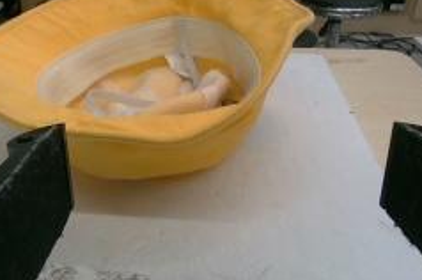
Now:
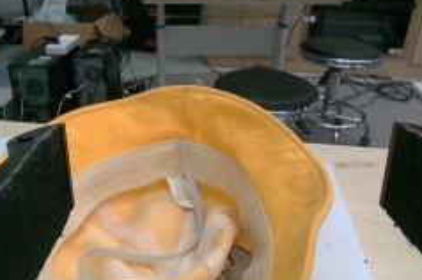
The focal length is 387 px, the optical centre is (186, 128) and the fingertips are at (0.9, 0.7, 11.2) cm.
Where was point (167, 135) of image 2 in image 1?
[163, 12]
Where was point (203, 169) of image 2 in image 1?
[198, 42]
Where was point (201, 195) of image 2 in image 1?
[197, 68]
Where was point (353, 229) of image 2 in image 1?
[341, 93]
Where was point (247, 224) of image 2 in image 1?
[239, 75]
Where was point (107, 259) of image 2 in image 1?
[111, 103]
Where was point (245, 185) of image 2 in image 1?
[236, 40]
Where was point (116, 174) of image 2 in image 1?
[117, 48]
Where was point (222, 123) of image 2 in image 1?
out of view
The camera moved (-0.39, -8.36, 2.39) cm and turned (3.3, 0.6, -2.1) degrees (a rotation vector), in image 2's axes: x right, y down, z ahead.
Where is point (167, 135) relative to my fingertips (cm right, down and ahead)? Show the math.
Match in image 1: (163, 12)
Lens distortion: small
Without the rotation = (163, 12) rotated by (-3.3, -0.6, 2.1) degrees = (163, 35)
Parallax in y = 35 − 135 = -100 px
Pixels from centre = 35 − 128 = -93 px
Depth = (focal length × move down − pixels from centre × move ahead) ÷ parallax = (387 × (-8.36) − (-93) × 2.39) ÷ (-100) = (-3235.32 − (-222.27)) ÷ (-100) = -3013.05 ÷ (-100) = 30.1 cm
Right of the camera = (x − centre x) × depth ÷ focal length = (167 − 186) × 30.1 ÷ 387 = -1.5 cm
Down from the camera = (y − centre y) × depth ÷ focal length = (135 − 128) × 30.1 ÷ 387 = 0.5 cm
Offset = (right, down, depth) − fingertips = (-1.5, 0.5, 30.1) − (0.9, 0.7, 11.2) = (-2.4, -0.2, 18.9) cm
Would closing now pinch that exact spot? no
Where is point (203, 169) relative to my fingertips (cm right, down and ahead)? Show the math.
Match in image 1: (198, 42)
Lens distortion: small
Without the rotation = (198, 42) rotated by (-3.3, -0.6, 2.1) degrees = (197, 66)
Parallax in y = 66 − 169 = -103 px
Pixels from centre = 66 − 128 = -62 px
Depth = (focal length × move down − pixels from centre × move ahead) ÷ parallax = (387 × (-8.36) − (-62) × 2.39) ÷ (-103) = (-3235.32 − (-148.18)) ÷ (-103) = -3087.14 ÷ (-103) = 30.0 cm
Right of the camera = (x − centre x) × depth ÷ focal length = (203 − 186) × 30.0 ÷ 387 = 1.3 cm
Down from the camera = (y − centre y) × depth ÷ focal length = (169 − 128) × 30.0 ÷ 387 = 3.2 cm
Offset = (right, down, depth) − fingertips = (1.3, 3.2, 30.0) − (0.9, 0.7, 11.2) = (0.4, 2.5, 18.8) cm
Would closing now pinch that exact spot? no
